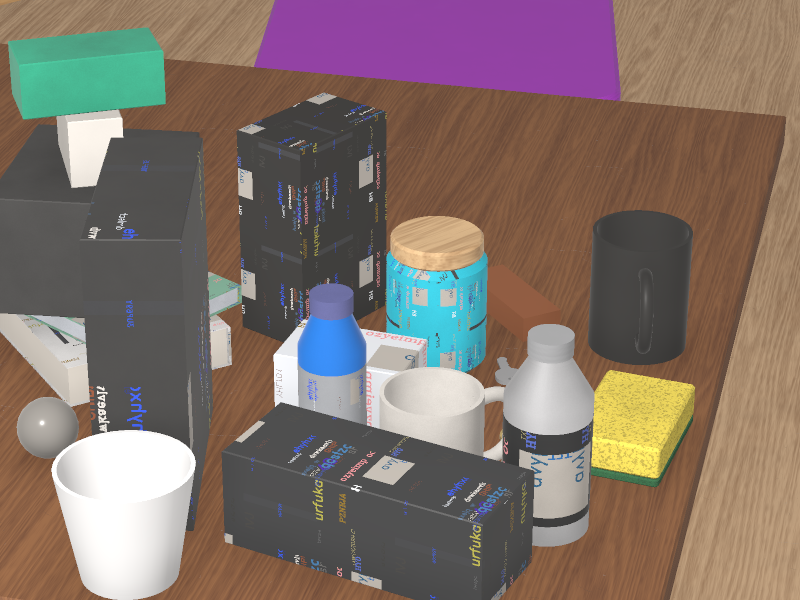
Measured from the camera, the block at (x=517, y=303) is 1.76 meters away.
In this image, the depth of the sponge at (x=638, y=426) is roughly 1.57 meters.
Taking point (x=109, y=444) as the reference, the box at (x=311, y=210) is farther away by 0.23 meters.
The estimated depth of point (x=533, y=372) from the camera is 1.45 meters.
Of point (x=684, y=173) and point (x=358, y=573), the one with the larger depth is point (x=684, y=173).
Between point (x=650, y=187) and point (x=662, y=256), the one that comes first in depth is point (x=662, y=256).
The camera sees point (x=546, y=487) at a depth of 1.47 meters.
